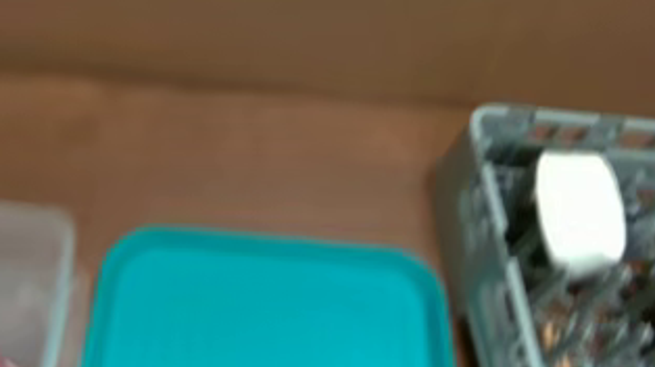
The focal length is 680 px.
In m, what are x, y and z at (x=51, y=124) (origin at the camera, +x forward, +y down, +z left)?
(0.648, -0.058, 0.269)

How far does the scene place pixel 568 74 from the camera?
0.745 m

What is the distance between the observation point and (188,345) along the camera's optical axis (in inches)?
21.89

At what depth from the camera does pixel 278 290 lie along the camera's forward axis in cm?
60.0

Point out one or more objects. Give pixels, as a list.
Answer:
- clear tub (46, 253)

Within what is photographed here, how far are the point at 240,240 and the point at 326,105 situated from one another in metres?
0.207

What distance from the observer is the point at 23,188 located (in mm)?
604

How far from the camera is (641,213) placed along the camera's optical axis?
72.3 centimetres

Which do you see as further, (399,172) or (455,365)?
(399,172)

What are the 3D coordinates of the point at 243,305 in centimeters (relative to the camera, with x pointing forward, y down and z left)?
(58.5, 10.5, 7.3)

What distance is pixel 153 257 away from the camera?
0.590 meters

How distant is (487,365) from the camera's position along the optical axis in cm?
56.1

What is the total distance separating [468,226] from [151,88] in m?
0.349

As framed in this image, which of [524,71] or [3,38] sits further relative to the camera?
[524,71]

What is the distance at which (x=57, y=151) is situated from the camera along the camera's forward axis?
2.078ft

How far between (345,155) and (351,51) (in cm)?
10.7

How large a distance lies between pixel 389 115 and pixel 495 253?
0.234 m

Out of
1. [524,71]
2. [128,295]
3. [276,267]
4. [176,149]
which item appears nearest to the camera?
[128,295]
